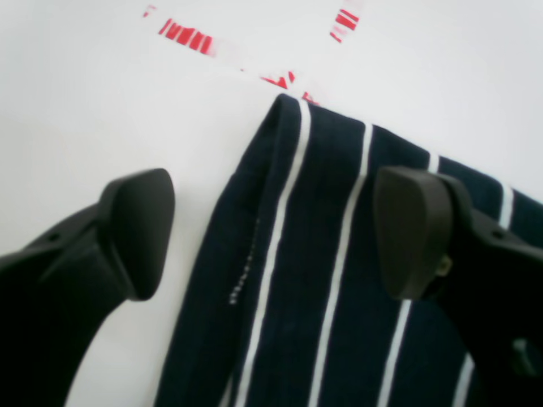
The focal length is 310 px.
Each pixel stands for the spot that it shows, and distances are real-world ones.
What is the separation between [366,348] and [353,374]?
0.011 meters

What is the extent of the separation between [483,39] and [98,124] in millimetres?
172

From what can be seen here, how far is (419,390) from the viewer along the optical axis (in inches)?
4.56

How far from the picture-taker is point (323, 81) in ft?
0.433

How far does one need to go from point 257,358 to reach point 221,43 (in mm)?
129

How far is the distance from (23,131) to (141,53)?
57 millimetres

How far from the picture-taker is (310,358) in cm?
11.5

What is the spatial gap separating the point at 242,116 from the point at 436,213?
0.087 m

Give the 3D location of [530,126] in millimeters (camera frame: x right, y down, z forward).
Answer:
(115, -34, 131)

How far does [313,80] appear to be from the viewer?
0.132 meters

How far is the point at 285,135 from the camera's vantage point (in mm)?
119

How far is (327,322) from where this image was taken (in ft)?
0.382

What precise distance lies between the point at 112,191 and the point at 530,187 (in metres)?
0.158

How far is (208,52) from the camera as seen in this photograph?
0.133 meters

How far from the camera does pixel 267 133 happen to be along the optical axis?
0.125 meters

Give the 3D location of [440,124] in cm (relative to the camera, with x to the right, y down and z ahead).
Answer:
(7.3, -3.4, 13.0)

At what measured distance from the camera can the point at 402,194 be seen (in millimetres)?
82

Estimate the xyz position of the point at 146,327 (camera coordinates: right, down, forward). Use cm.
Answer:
(-4.9, 4.8, 12.1)
